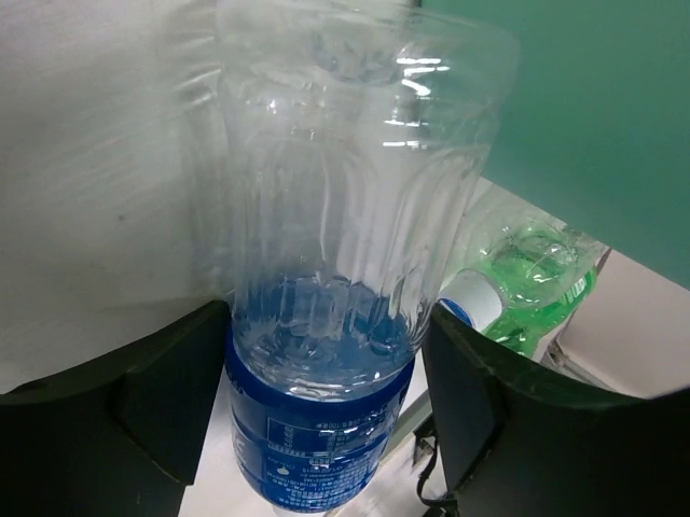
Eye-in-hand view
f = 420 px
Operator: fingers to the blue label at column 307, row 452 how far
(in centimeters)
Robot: 4.7 cm away.
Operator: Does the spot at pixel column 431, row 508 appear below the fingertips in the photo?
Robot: Yes.
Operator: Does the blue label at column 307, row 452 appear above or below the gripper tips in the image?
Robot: The blue label at column 307, row 452 appears below the gripper tips in the image.
